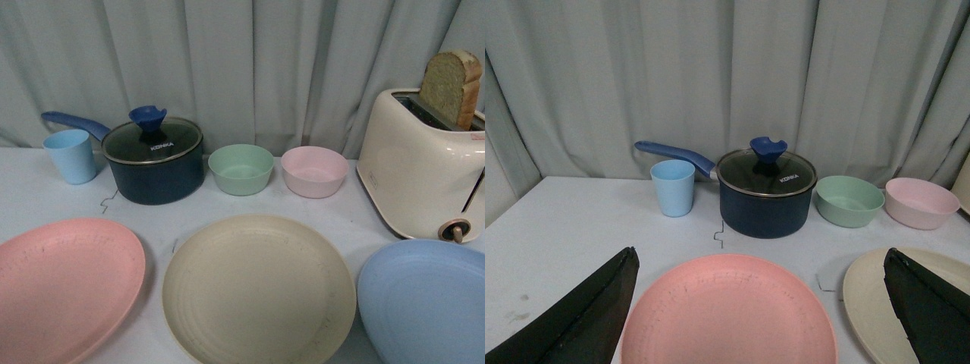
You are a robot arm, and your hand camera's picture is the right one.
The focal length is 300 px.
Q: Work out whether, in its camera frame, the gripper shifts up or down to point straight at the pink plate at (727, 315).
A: down
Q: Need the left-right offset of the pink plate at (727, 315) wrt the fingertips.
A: left by 8 millimetres
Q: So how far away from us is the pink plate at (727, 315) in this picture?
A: 374 millimetres
